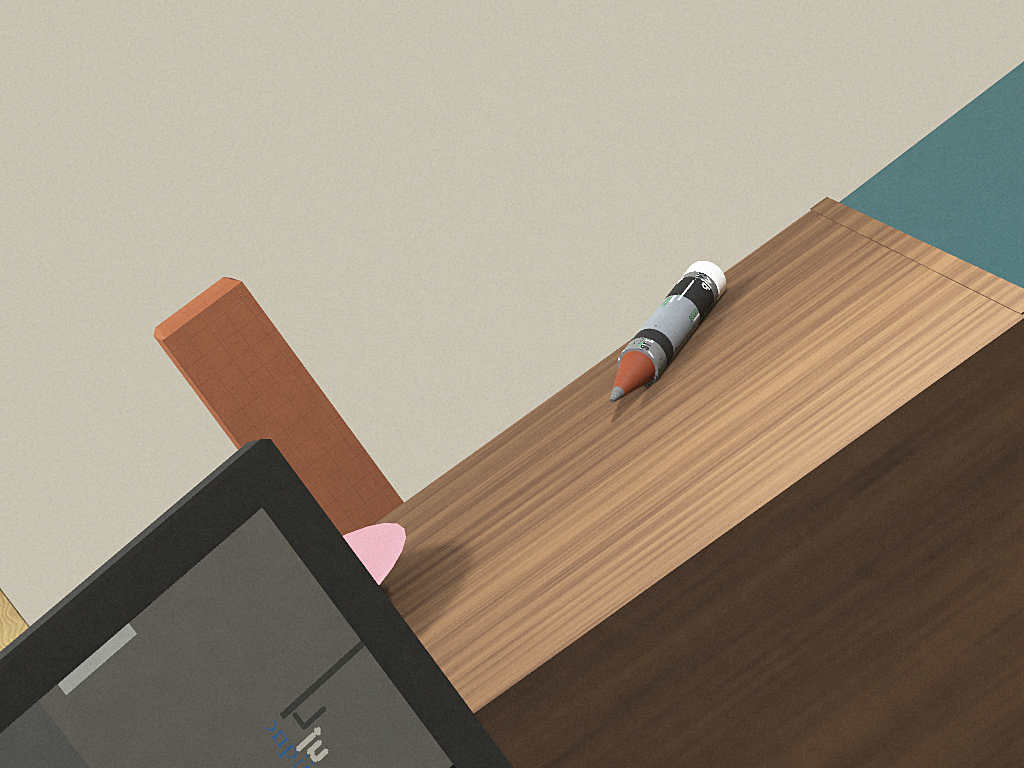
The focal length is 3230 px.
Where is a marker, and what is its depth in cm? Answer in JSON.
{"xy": [668, 328], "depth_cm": 106.6}
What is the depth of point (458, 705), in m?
0.564
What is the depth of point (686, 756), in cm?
87.2
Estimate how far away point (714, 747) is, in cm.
87.2
